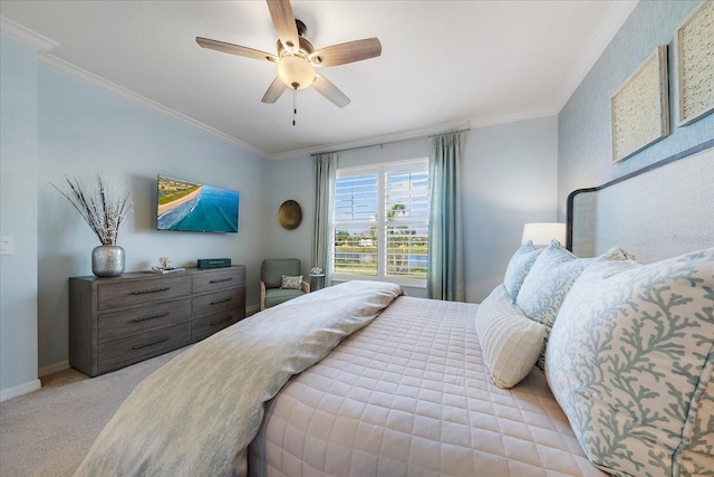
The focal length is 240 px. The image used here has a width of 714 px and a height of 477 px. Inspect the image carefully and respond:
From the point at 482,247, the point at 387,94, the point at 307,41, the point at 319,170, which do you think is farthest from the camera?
the point at 319,170

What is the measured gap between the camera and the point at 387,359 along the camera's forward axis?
1042 mm

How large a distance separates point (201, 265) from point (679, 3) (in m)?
4.20

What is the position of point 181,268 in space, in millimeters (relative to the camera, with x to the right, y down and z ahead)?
(-2037, 349, 2834)

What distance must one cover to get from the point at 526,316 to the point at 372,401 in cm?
81

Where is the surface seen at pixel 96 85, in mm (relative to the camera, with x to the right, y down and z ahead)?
(-2468, -1448, 2316)

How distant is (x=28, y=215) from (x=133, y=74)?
1440mm

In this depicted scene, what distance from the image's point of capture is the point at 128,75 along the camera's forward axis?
2.24 m

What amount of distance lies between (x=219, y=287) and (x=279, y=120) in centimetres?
219

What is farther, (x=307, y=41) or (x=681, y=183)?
(x=307, y=41)

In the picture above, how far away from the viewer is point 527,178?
285 cm

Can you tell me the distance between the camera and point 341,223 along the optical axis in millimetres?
3877

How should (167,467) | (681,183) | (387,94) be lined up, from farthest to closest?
1. (387,94)
2. (681,183)
3. (167,467)

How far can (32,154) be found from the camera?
1841 millimetres

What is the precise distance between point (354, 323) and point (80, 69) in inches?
128

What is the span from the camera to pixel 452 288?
306 cm

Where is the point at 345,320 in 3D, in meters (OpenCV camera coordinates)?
(-0.06, 0.43, 1.30)

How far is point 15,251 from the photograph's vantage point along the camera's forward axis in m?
1.78

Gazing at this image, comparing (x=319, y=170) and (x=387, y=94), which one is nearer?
(x=387, y=94)

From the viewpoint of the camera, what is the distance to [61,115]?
2.15 metres

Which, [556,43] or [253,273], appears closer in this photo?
[556,43]

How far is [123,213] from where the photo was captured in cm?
252

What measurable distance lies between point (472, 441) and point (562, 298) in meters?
0.66
